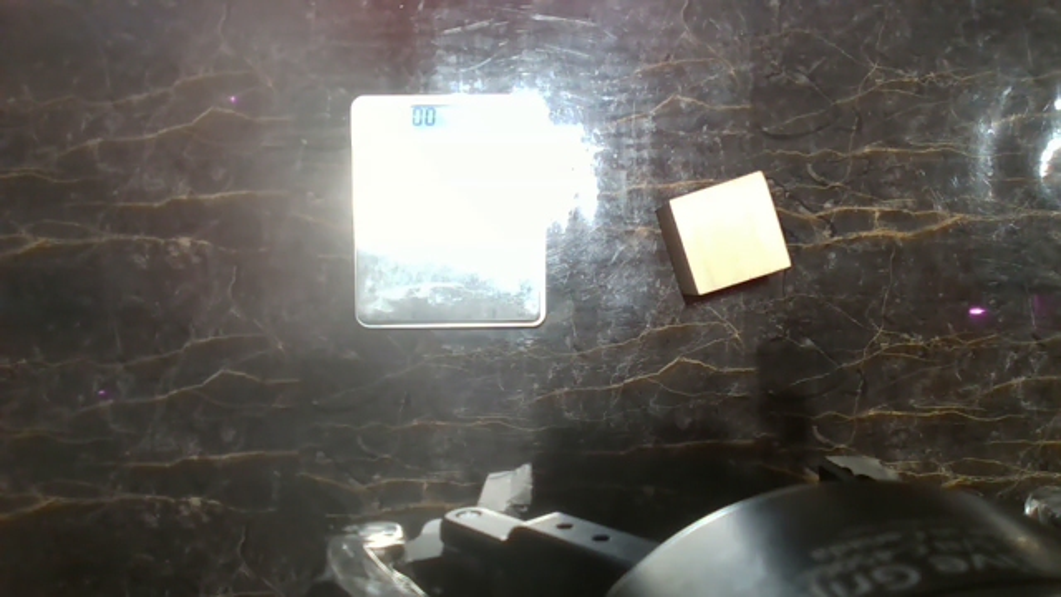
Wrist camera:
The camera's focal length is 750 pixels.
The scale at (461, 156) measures 11.6 cm across.
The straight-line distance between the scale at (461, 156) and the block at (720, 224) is 14.5 cm.
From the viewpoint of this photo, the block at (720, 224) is 37.2 cm away.
